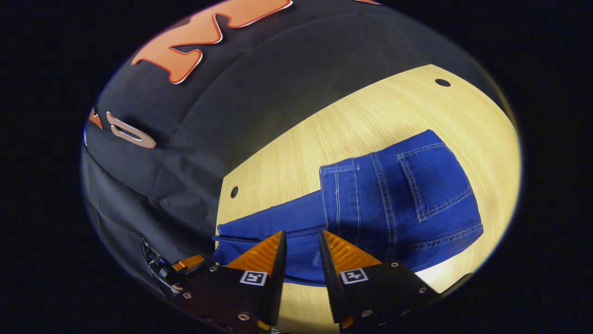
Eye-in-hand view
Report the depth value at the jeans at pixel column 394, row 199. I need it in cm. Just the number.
15.2
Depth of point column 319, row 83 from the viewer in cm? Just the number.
33.4
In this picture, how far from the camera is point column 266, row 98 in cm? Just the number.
34.9
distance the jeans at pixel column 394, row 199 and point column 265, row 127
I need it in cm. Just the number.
42.3
